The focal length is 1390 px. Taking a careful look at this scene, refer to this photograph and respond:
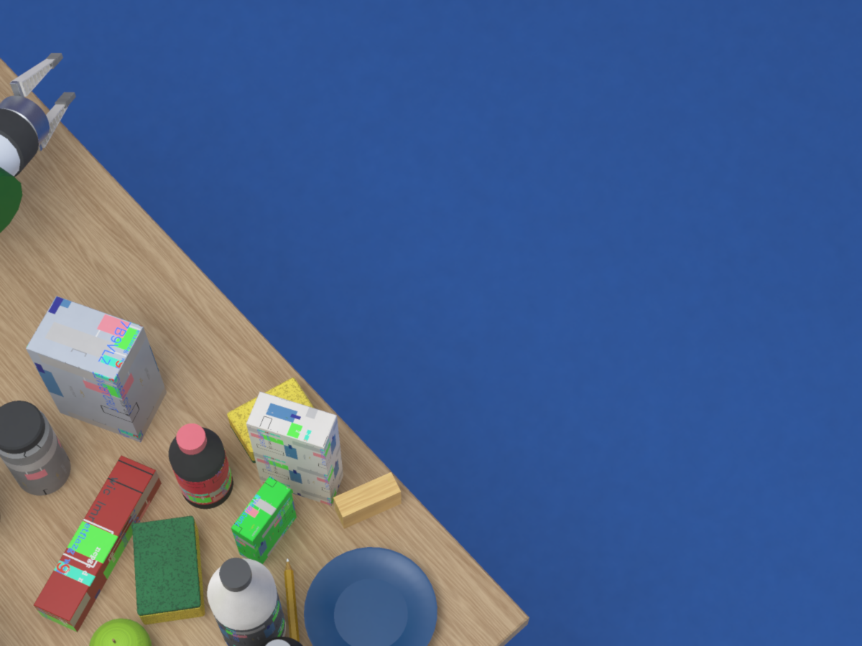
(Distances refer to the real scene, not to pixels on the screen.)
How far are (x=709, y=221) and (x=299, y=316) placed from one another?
2.668 feet

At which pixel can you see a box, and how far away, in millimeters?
(264, 521), 1456 millimeters

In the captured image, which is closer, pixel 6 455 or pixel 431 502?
pixel 6 455

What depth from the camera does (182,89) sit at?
2830 mm

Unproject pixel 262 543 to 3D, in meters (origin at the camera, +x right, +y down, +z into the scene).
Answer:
(-0.180, 0.235, 1.483)

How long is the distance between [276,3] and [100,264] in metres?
1.381

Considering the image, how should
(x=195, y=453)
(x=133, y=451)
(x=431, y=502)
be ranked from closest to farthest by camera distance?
(x=195, y=453)
(x=133, y=451)
(x=431, y=502)

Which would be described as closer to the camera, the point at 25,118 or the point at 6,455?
the point at 6,455

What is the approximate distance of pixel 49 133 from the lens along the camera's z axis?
168.7cm

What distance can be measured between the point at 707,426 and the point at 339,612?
46.04 inches

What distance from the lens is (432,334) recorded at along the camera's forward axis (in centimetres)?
257.4

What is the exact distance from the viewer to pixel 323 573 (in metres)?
1.505

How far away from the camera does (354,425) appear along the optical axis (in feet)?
8.157

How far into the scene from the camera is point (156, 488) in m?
1.558

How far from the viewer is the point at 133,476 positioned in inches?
60.12

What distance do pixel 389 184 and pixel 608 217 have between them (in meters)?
0.432

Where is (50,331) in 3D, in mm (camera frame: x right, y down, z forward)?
(-402, 9, 1470)

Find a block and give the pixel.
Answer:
(367, 500)

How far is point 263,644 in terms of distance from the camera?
1.387 m
